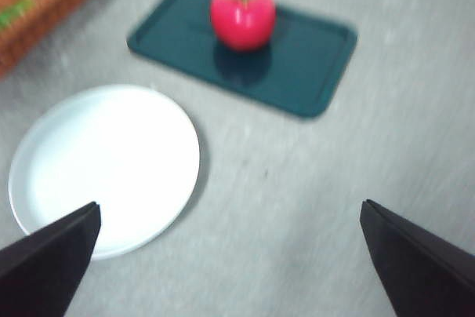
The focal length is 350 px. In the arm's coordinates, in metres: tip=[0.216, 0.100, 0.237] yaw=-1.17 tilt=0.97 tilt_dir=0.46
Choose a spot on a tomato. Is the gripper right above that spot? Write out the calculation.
Tomato: pixel (242, 6)
Going straight down, the gripper lands at: (249, 306)
Error right in the picture ≈ 0.001 m
Error up in the picture ≈ 0.287 m
Picture right, in the arm's axes = (cos(yaw), sin(yaw)) = (cos(-1.17), sin(-1.17)) = (0.390, -0.921)
Picture up, in the arm's axes = (-sin(yaw), cos(yaw)) = (0.921, 0.390)
Move = error right × picture right + error up × picture up = 0.001 × (0.390, -0.921) + 0.287 × (0.921, 0.390) = (0.265, 0.111) m
Target = tip + move = (0.216, 0.100) + (0.265, 0.111) = (0.481, 0.211) m
Length of the move = √(0.265² + 0.111²) = 0.287 m
Lined up (within 0.02 m)? 0.287 ≥ 0.02, so no
